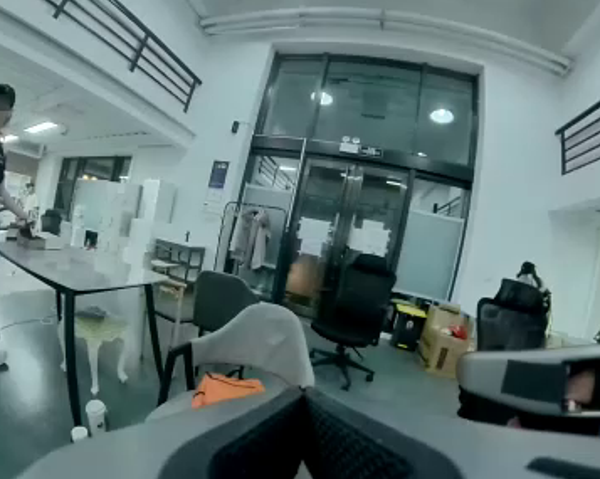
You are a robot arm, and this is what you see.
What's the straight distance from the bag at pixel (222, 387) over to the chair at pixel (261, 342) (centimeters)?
25.0 centimeters
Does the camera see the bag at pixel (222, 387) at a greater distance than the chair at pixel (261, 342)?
no
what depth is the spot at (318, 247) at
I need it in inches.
150.0 inches
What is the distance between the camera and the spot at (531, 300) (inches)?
48.8 inches
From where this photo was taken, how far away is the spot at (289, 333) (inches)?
37.2 inches
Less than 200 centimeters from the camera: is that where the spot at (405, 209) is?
no
